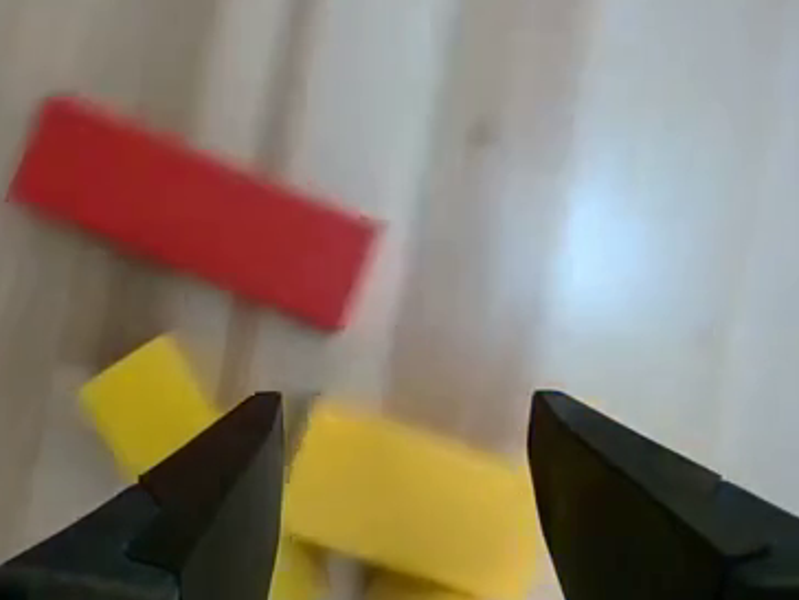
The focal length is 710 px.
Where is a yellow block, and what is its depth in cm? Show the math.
Location: (404, 500)
Edge pixels: (396, 570), (439, 438)
Size in the image = √((439 - 396)² + (570 - 438)²) = 139 px
Real size ≈ 3.1 cm
Distance from the camera = focal length · real size / size in the image = 710 · 3.1 / 139 = 15.8 cm
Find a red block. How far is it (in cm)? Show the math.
Location: (113, 176)
Edge pixels: (29, 144), (358, 280)
Size in the image = √((358 - 29)² + (280 - 144)²) = 356 px
Real size ≈ 8.7 cm
Distance from the camera = focal length · real size / size in the image = 710 · 8.7 / 356 = 17.4 cm
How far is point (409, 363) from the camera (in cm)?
18.9
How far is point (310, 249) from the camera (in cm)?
17.5
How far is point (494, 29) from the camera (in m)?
0.190
